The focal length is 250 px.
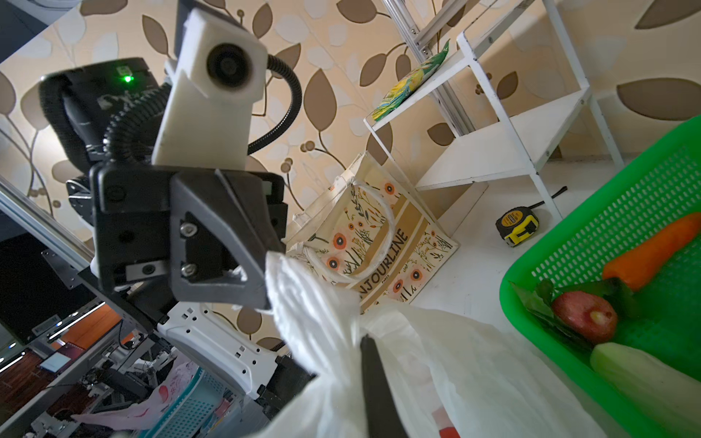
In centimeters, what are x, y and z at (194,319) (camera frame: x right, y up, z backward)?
(-27.5, -16.7, -40.8)

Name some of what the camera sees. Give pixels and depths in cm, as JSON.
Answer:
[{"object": "cream canvas tote", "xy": [375, 243], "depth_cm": 51.5}, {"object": "tape measure", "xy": [517, 225], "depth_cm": 47.2}]

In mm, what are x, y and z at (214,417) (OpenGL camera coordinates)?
(-448, -593, -757)

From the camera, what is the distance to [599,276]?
32.3 cm

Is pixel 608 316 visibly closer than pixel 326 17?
Yes

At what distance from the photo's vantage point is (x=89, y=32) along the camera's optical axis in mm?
536

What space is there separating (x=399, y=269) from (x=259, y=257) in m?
0.471

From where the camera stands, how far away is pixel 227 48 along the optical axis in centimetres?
11.9

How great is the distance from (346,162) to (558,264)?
554 millimetres

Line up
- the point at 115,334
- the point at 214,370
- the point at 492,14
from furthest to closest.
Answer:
the point at 115,334
the point at 492,14
the point at 214,370

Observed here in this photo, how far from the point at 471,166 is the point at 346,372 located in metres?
0.485

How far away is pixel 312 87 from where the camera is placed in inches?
27.31

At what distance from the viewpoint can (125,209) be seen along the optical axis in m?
0.118

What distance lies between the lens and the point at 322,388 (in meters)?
0.068

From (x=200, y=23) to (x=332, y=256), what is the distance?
390 millimetres

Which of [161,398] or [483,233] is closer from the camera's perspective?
[483,233]

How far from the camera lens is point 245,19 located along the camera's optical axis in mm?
634

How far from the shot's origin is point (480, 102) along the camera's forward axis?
707 millimetres
